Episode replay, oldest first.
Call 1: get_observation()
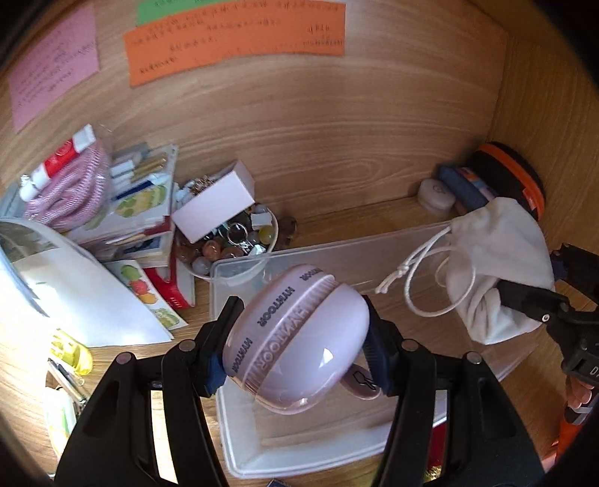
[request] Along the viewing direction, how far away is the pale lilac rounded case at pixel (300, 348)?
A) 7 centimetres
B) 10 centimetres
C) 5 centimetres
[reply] A)
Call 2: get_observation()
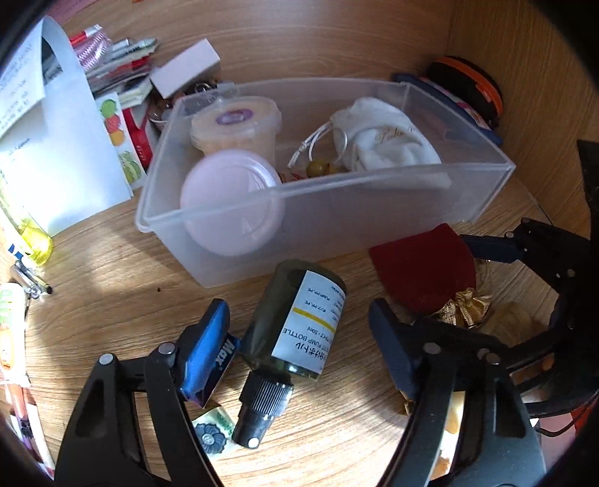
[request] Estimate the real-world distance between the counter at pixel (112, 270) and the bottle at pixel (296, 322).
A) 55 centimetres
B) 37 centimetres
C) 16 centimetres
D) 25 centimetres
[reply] C)
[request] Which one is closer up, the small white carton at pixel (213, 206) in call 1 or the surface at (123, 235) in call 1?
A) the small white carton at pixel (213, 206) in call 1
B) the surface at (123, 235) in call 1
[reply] B)
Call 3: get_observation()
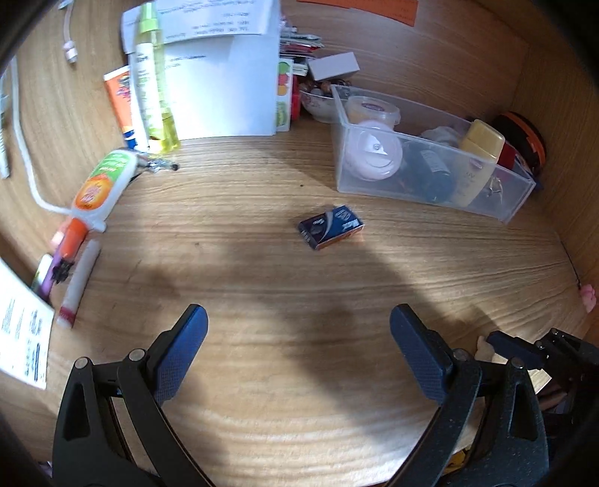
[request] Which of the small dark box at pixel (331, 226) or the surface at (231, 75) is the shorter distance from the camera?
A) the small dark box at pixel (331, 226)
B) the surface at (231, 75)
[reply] A)
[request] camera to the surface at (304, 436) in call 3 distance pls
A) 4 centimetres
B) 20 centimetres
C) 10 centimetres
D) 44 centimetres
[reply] C)
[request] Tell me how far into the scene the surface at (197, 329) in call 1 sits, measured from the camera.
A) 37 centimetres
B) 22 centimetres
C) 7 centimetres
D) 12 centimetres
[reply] B)
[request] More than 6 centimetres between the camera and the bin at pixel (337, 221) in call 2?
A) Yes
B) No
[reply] A)
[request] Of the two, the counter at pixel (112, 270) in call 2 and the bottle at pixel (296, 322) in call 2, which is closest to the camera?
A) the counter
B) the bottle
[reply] B)
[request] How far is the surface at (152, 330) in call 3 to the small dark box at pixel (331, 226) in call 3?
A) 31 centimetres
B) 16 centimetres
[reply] B)
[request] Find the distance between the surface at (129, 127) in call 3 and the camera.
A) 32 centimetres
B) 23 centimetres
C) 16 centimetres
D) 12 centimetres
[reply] B)
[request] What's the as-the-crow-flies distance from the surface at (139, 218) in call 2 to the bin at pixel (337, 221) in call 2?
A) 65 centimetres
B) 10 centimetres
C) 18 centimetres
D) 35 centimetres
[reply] B)
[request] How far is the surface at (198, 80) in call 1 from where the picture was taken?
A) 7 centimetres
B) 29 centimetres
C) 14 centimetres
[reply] C)
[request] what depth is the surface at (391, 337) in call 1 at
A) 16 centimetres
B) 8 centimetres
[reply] B)
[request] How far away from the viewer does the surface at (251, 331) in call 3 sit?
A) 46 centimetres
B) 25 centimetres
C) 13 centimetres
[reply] C)
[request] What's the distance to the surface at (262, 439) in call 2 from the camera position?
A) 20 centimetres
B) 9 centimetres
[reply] B)
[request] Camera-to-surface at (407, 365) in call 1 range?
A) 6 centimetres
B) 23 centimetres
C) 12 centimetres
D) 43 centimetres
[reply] A)
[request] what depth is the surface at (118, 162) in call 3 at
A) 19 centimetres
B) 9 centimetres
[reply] A)
